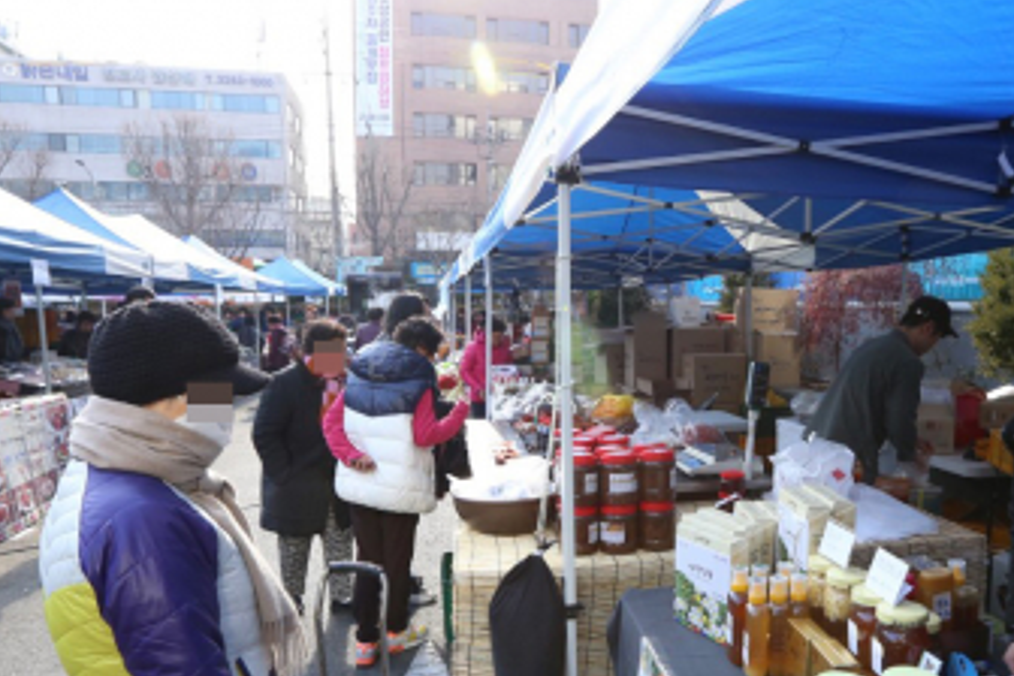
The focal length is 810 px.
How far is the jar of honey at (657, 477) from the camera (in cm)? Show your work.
Opposite edges: (654, 442), (660, 502)
Real span ≈ 24.6 cm
Span in the image = sqrt((660 - 654)^2 + (502 - 442)^2) = 60 px
Distance from the camera = focal length * real span / span in the image = 810 * 24.6 / 60 = 332.1 cm
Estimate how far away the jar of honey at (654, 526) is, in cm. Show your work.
Opposite edges: (656, 500), (656, 551)
Real span ≈ 21.1 cm
Span in the image = 551 - 500 = 51 px
Distance from the camera = focal length * real span / span in the image = 810 * 21.1 / 51 = 335.1 cm
